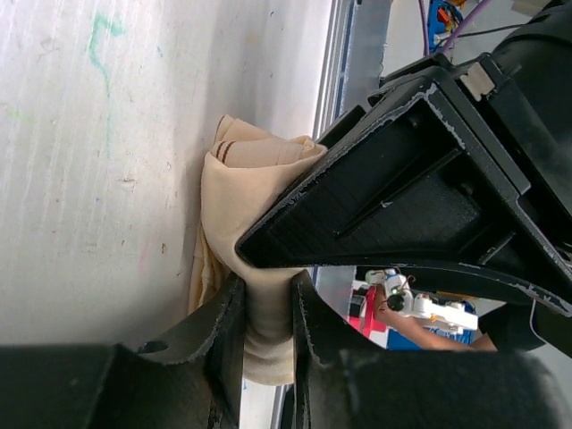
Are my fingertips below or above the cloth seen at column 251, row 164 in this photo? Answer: The fingertips appear below the cloth seen at column 251, row 164 in the photo.
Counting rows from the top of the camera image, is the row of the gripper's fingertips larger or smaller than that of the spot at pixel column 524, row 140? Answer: The row number is larger for the gripper's fingertips.
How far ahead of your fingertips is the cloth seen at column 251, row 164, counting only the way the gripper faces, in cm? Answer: Counting only the direction the gripper points, the cloth seen at column 251, row 164 is ahead of the jaw tips by 2.1 centimetres.
